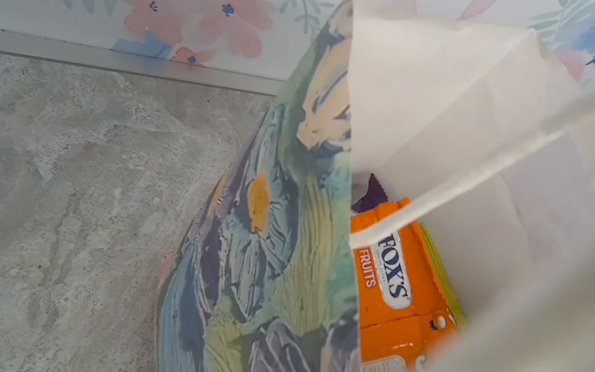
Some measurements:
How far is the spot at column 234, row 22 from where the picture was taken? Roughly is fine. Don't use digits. seventeen inches
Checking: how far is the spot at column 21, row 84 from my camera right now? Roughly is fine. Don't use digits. fifteen inches
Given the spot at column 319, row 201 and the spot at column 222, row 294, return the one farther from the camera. the spot at column 222, row 294
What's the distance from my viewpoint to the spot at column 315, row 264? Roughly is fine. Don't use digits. four inches
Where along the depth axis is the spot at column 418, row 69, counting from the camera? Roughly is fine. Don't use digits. seven inches
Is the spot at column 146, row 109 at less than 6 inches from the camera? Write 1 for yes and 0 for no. 0
